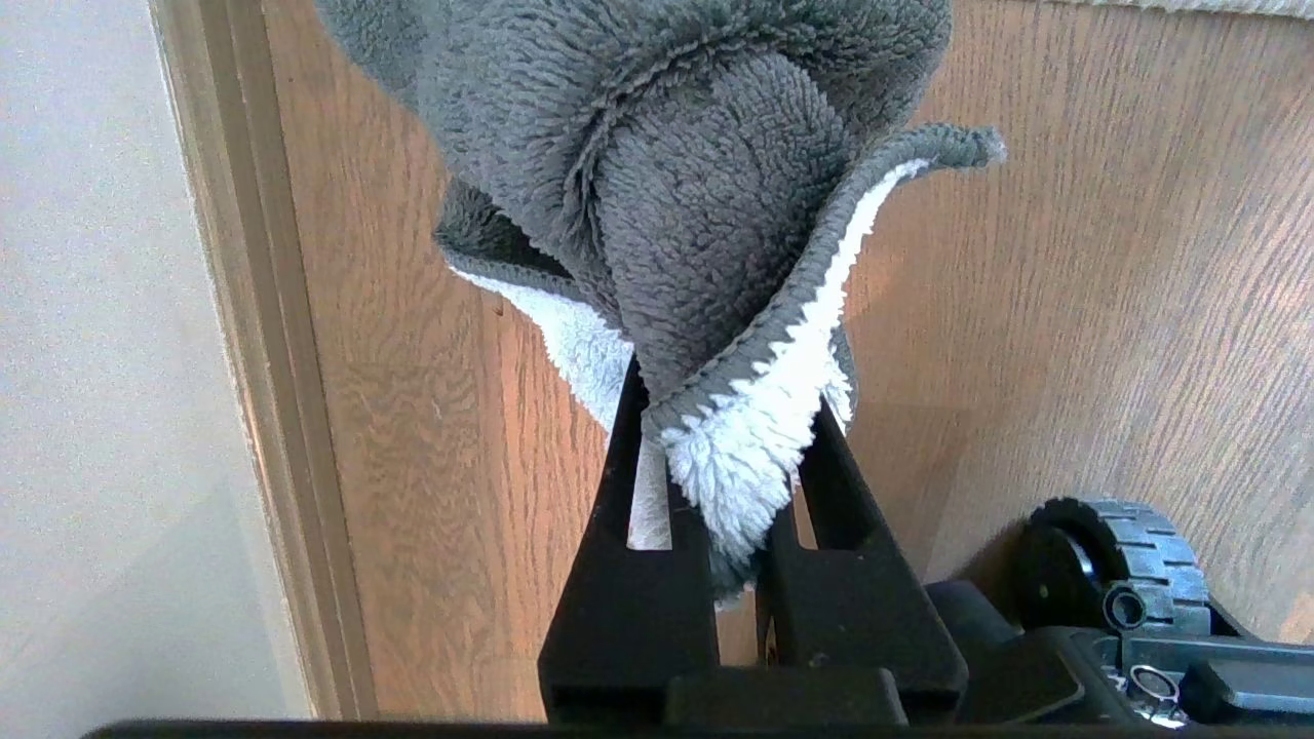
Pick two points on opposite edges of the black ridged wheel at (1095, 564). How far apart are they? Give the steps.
Real size ≈ 12.9 cm
Edge pixels: (1013, 561), (1199, 569)
Size in the image = √((1199 − 1013)² + (569 − 561)²) = 186 px
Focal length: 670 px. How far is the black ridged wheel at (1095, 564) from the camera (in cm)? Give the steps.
Distance = focal length × real size / size in the image = 670 × 12.9 / 186 = 46.5 cm
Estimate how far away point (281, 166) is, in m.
0.429
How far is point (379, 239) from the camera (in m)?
0.458
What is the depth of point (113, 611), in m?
0.350
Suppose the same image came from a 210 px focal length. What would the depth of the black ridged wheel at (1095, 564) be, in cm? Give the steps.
Distance = focal length × real size / size in the image = 210 × 12.9 / 186 = 14.6 cm
